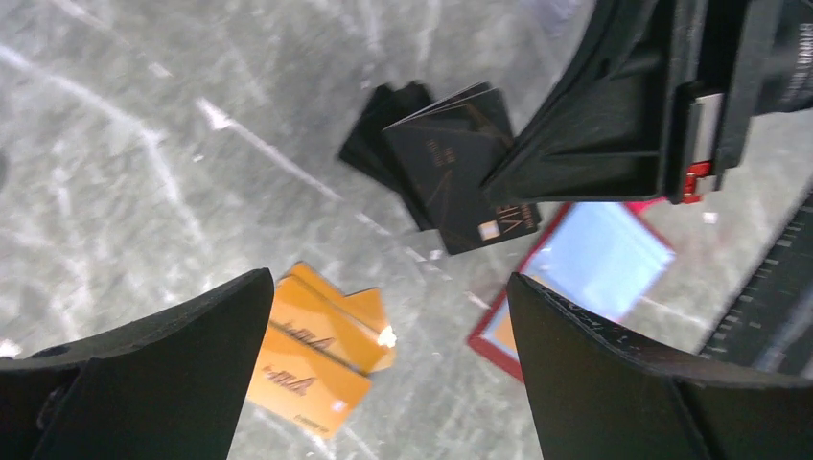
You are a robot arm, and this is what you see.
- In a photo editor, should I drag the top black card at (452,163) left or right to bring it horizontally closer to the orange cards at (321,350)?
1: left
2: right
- 1
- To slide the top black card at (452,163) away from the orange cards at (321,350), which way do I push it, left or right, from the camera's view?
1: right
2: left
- 1
